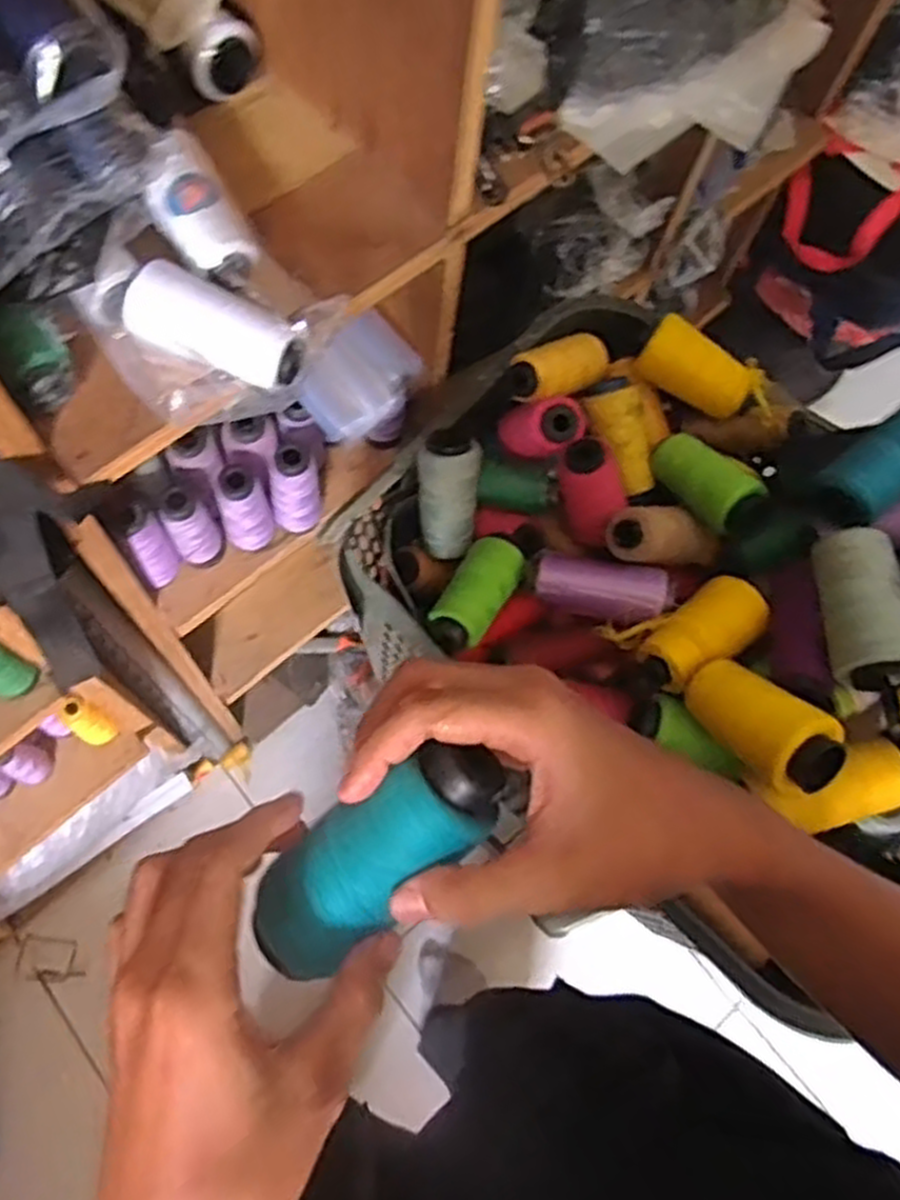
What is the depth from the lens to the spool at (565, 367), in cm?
75.2
